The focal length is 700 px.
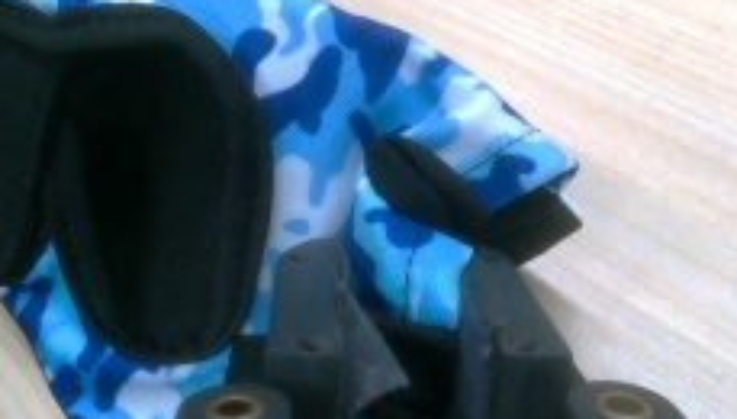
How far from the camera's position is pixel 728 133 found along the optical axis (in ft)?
0.469

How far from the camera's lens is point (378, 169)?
9.8 cm

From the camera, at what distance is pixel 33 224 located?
10.2cm

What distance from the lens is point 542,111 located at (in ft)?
0.508

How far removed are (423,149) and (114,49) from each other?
0.043m

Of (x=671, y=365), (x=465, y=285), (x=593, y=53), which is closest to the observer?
(x=465, y=285)

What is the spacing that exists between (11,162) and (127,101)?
0.066 feet

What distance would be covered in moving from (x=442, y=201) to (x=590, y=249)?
0.175 ft

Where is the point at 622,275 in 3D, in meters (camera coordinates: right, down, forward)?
(0.047, 0.012, 0.133)

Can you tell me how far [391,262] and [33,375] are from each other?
0.328ft

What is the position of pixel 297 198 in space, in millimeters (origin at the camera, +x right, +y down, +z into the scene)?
(-10, -1, 96)

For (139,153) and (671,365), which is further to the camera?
(671,365)

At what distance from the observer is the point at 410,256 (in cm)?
9.4

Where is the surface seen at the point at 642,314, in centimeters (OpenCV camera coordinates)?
(4.9, 1.9, 12.9)

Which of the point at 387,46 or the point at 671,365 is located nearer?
the point at 387,46

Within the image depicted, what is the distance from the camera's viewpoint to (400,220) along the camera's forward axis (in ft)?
0.318

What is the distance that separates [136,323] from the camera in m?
0.101

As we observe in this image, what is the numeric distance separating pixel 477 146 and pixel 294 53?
0.027 meters

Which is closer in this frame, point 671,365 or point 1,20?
point 1,20

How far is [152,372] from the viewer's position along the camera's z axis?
0.339 ft

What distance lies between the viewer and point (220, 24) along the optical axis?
0.304 ft

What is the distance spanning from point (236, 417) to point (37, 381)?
108 millimetres

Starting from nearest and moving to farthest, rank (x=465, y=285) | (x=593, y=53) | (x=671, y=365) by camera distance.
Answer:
(x=465, y=285), (x=671, y=365), (x=593, y=53)
